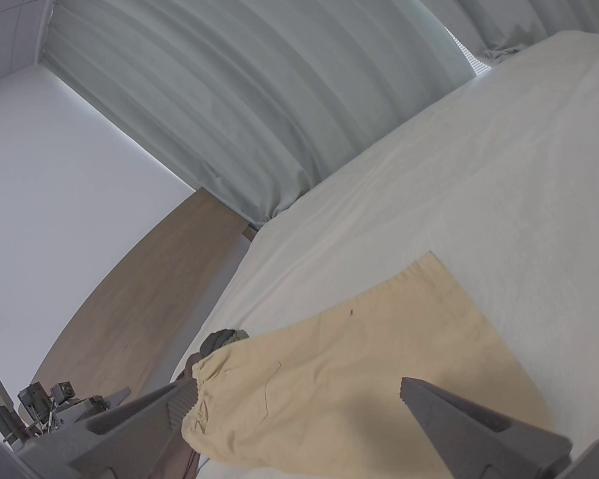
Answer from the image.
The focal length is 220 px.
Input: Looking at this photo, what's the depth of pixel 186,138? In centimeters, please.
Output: About 115.9 centimeters.
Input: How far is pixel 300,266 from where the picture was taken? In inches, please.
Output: 21.8 inches or so.
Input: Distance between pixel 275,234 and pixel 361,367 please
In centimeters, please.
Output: About 85.1 centimeters.
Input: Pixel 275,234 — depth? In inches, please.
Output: Depth: 40.6 inches.
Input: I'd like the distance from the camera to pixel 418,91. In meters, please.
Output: Roughly 0.777 meters.
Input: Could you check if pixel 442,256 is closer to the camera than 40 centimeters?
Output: yep
